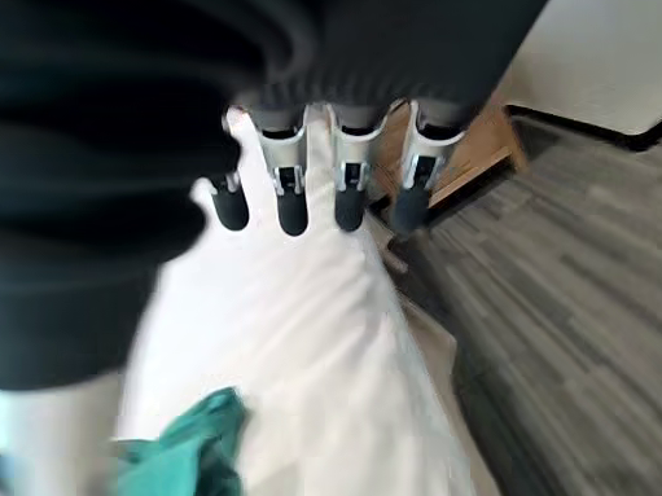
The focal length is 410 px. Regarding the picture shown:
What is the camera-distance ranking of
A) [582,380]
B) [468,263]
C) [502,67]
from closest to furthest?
[502,67]
[582,380]
[468,263]

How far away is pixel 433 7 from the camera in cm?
6.5

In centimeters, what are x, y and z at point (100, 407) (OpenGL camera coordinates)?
(-5.5, -3.8, -9.2)

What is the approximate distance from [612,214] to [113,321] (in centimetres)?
125.0

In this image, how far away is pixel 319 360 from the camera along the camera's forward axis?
32.2cm

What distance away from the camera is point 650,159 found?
1.124 metres

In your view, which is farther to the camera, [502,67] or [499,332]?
[499,332]

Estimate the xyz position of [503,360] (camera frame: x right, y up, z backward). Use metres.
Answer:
(0.406, -0.268, -0.972)

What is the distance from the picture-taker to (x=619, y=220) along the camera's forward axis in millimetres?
1058

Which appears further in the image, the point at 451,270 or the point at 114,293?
the point at 451,270

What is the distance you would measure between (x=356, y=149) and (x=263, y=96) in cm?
6.9

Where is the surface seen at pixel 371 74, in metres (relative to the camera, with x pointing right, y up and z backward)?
(0.007, 0.030, -0.075)

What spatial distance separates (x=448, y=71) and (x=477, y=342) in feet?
3.483

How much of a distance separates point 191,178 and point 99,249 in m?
0.018

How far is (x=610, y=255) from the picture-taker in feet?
3.301

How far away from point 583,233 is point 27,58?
1.244 meters

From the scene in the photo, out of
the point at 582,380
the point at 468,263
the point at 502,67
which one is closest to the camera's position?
the point at 502,67

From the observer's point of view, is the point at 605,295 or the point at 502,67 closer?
the point at 502,67

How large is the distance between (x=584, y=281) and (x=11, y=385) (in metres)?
1.132

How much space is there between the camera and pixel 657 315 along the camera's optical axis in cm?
85.1

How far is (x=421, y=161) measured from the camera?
0.132 meters

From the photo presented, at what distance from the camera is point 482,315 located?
1.092m

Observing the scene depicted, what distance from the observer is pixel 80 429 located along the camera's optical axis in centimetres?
9.0
